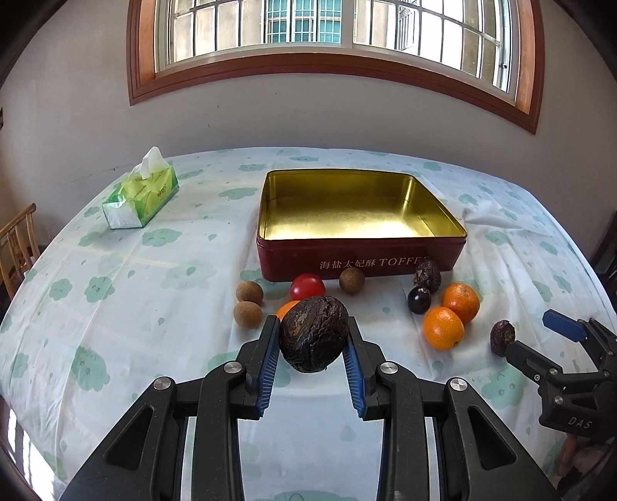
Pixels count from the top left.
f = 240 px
**Question:** Pick the green tissue box at column 141, row 193 as your reference: is the red toffee tin at column 363, row 258 to the left or to the right in the frame?
**Answer:** right

**Question:** To reach the green tissue box at column 141, row 193, does the wrinkled dark passion fruit at column 313, row 333 need to go left or right, judging by the image?
**Answer:** left

**Question:** Based on the image, is the wrinkled dark passion fruit at column 313, row 333 less than 2.1 cm across?
**Answer:** no

**Question:** would the wrinkled dark passion fruit at column 313, row 333 travel farther from the camera or closer to it on its way to the green tissue box at column 141, row 193?
**Answer:** farther

**Question:** If the gripper picked up the wrinkled dark passion fruit at column 313, row 333, would it bring it closer to the camera or farther from the camera to place it at the red toffee tin at column 363, row 258?
**Answer:** farther

**Question:** If the robot picked up the green tissue box at column 141, row 193, which way would it have to carry it in the image to reach the wrinkled dark passion fruit at column 313, row 333, down or up?
**Answer:** down

